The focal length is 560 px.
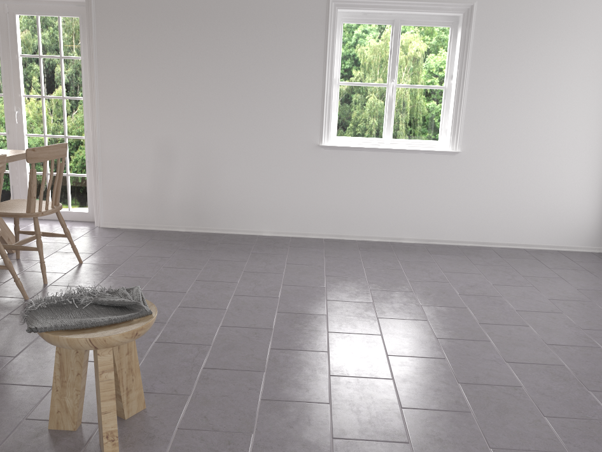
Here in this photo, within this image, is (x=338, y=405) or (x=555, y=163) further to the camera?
(x=555, y=163)

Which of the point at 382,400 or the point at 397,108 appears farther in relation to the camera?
the point at 397,108

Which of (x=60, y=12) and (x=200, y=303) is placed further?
(x=60, y=12)

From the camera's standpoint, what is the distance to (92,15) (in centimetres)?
484

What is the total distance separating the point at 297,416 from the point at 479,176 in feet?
11.2

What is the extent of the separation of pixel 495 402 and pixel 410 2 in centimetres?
347

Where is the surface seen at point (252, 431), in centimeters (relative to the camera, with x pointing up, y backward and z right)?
(-81, -220, -19)

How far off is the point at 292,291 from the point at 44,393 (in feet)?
5.80

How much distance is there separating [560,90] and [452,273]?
1930 millimetres

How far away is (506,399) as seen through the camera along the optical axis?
2.54 metres

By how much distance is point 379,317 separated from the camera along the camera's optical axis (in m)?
3.41

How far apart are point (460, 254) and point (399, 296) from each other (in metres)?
1.34

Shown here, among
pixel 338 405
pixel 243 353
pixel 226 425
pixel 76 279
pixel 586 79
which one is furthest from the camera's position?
pixel 586 79

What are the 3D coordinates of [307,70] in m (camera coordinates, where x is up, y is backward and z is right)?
(1.35, -4.90, 0.06)

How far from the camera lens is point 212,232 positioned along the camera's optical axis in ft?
17.2

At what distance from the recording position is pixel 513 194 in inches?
200

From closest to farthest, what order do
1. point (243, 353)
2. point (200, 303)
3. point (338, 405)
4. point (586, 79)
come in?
point (338, 405), point (243, 353), point (200, 303), point (586, 79)

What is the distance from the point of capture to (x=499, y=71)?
191 inches

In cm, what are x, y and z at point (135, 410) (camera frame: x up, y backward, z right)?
(-75, -228, -67)

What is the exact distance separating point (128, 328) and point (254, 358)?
0.98 metres

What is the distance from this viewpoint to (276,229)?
5.23m

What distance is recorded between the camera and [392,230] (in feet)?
17.1

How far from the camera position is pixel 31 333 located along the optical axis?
2.97 metres
